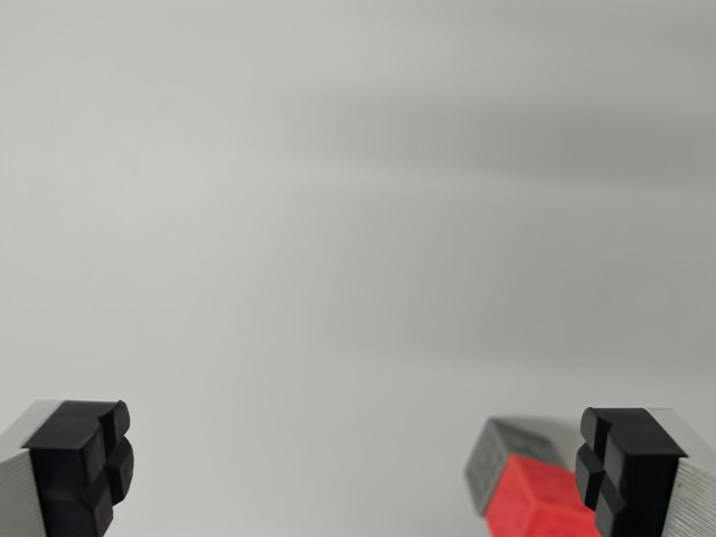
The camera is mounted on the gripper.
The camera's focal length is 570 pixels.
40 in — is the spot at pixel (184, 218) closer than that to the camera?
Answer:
Yes.
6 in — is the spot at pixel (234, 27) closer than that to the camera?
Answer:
No.
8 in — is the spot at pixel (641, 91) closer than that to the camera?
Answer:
No.
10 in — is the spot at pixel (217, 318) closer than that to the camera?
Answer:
No.
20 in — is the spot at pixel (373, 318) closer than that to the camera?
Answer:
Yes.
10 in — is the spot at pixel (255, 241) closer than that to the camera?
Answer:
No.
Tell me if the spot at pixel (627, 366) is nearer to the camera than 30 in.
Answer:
Yes.
